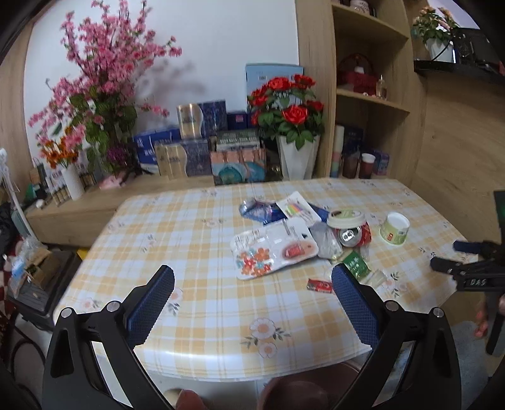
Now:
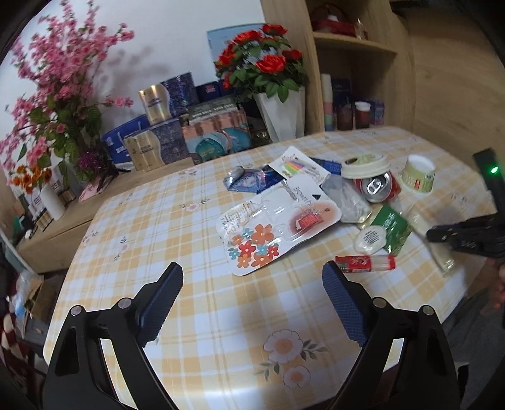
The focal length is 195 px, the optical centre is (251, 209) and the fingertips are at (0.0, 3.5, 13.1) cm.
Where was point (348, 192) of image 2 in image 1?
[329, 236]
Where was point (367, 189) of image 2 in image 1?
[342, 236]
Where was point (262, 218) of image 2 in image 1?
[264, 244]
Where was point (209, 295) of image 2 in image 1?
[218, 288]
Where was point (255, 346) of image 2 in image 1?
[244, 325]
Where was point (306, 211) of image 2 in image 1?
[294, 245]
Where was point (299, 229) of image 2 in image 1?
[287, 256]
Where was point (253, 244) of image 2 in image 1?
[254, 260]
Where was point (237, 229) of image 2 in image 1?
[245, 248]
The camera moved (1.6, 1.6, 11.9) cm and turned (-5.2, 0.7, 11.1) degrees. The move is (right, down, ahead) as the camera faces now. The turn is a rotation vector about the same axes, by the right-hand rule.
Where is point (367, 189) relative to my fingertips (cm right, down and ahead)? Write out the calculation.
In image 1: (342, 236)
Lens distortion: too large to triangulate
Depth by eye ≈ 25.0 cm
Right of the camera ≈ 17.2 cm
Down from the camera ≈ -3.0 cm
From the fingertips = (right, down, depth) - fingertips = (17.2, -3.0, 25.0) - (0.0, 3.5, 13.1) = (17.2, -6.5, 11.9) cm
If I closed now, would that point be between the fingertips? no
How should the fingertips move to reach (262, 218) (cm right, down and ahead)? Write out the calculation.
In image 1: (264, 244)
Lens distortion: small
With the camera's turn undone = (264, 244) rotated by (5.2, -0.7, -11.1) degrees = (266, 223)
Disparity in y = 223 - 218 = 5 px, too small to triangulate
Depth by eye ≈ 27.4 cm
Right of the camera ≈ 1.7 cm
Down from the camera ≈ 1.2 cm
From the fingertips = (right, down, depth) - fingertips = (1.7, 1.2, 27.4) - (0.0, 3.5, 13.1) = (1.7, -2.3, 14.3) cm
If I closed now, would that point be between the fingertips? no
